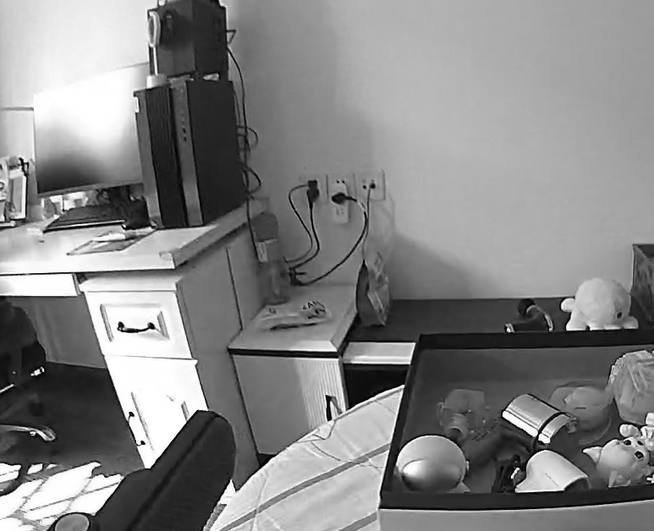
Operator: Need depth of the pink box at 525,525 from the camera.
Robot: 28.6 cm
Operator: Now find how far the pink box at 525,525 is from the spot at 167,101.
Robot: 121.7 cm
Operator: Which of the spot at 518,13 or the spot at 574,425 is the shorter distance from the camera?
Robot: the spot at 574,425
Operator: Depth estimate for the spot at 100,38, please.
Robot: 161.2 cm
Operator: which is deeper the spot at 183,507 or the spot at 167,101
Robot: the spot at 167,101
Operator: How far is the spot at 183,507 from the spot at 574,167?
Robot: 146.8 cm
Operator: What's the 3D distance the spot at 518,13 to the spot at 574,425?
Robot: 125.3 cm
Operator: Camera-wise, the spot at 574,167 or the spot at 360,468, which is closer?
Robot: the spot at 360,468
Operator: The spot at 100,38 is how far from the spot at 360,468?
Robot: 176.0 cm
